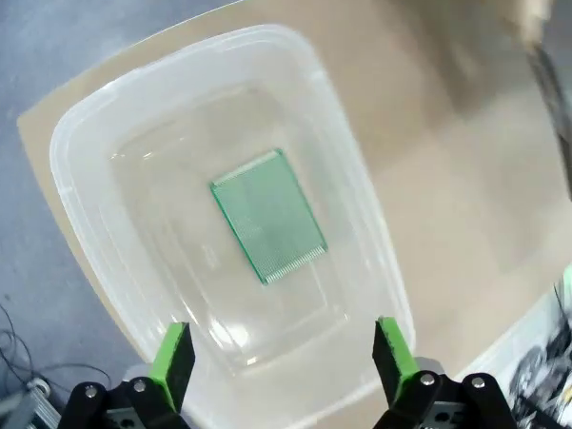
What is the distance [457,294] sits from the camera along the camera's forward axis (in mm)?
429

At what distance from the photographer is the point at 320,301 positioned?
0.373 metres

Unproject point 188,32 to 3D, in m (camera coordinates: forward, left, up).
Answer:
(0.298, 0.096, 0.181)

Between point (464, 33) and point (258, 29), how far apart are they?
32.3cm

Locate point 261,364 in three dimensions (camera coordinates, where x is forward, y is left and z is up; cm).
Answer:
(36.8, 2.8, -17.3)

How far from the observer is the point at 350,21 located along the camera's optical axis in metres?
0.335

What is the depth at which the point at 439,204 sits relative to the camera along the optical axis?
0.397 m

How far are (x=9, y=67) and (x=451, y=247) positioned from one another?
1.482m

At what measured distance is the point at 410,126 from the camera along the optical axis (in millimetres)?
371

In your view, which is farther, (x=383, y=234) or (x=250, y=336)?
(x=250, y=336)

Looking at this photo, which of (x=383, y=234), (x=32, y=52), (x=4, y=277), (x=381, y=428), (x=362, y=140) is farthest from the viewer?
(x=4, y=277)

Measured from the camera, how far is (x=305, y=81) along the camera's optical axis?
244 mm

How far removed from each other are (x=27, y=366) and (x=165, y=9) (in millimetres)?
1575

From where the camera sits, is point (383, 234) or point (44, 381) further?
point (44, 381)

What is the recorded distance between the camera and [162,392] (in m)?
0.094

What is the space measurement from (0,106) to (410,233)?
139.9cm

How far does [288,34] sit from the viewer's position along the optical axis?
0.223 meters

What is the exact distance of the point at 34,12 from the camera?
0.892m

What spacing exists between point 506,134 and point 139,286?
511 mm

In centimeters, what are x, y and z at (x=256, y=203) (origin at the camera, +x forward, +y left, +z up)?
(33.7, 2.9, 1.1)

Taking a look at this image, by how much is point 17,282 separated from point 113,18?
3.525 feet

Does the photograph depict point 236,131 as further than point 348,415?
No

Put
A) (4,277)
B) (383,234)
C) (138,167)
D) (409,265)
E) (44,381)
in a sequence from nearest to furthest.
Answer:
(383,234) < (138,167) < (409,265) < (4,277) < (44,381)
